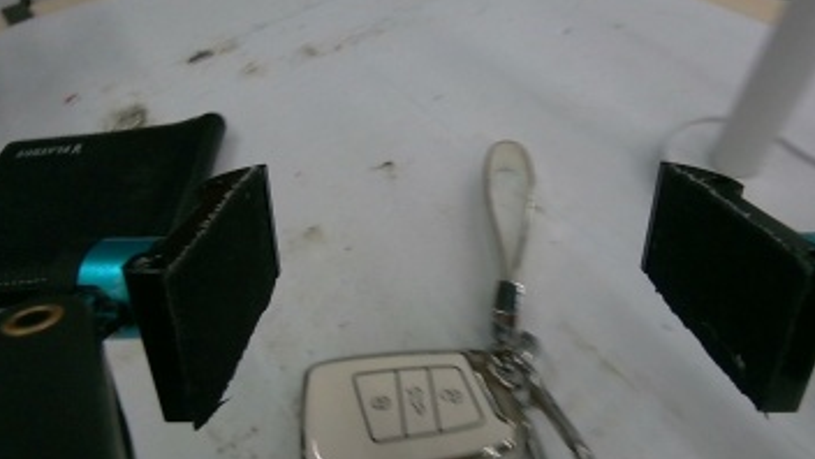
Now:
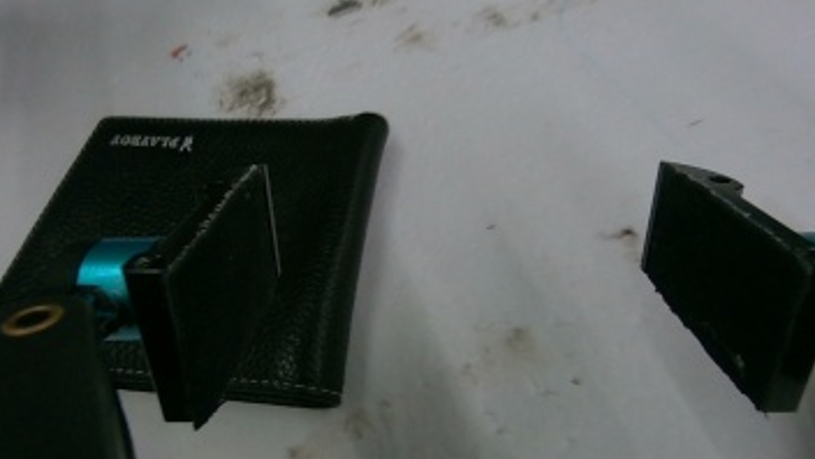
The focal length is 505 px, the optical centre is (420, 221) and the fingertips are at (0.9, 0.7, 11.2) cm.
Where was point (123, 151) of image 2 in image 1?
[26, 161]
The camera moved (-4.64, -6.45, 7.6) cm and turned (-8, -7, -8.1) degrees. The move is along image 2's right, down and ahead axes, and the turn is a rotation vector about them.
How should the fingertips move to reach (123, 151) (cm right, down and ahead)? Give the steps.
Same point in image 1: (26, 161)
Lens distortion: small
Corrected for the turn = (26, 161) rotated by (8, 7, 8.1) degrees = (122, 47)
Disparity in y = 47 - 151 = -104 px
Pixels from centre = 47 - 221 = -174 px
Depth = (focal length * move down - pixels from centre * move ahead) / disparity = (505 * (-6.45) - (-174) * 7.6) / (-104) = (-3257.25 - (-1322.4)) / (-104) = -1934.85 / (-104) = 18.6 cm
Right of the camera = (x - centre x) * depth / focal length = (123 - 420) * 18.6 / 505 = -10.9 cm
Down from the camera = (y - centre y) * depth / focal length = (151 - 221) * 18.6 / 505 = -2.6 cm
Offset = (right, down, depth) - fingertips = (-10.9, -2.6, 18.6) - (0.9, 0.7, 11.2) = (-11.8, -3.3, 7.4) cm
Between the fingers? no
